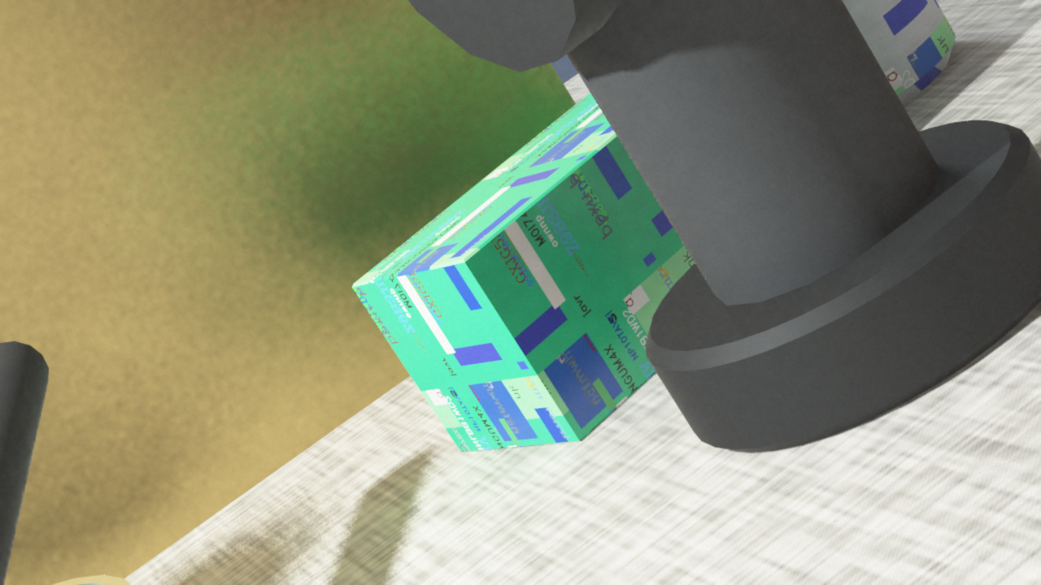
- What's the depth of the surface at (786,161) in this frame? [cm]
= 63.4
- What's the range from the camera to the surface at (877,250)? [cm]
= 63.7
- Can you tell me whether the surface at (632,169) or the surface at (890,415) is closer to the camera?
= surface at (890,415)
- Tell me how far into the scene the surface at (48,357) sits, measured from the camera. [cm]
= 89.9
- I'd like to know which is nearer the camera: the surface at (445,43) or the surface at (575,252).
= surface at (575,252)
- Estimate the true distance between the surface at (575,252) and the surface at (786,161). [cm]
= 13.6
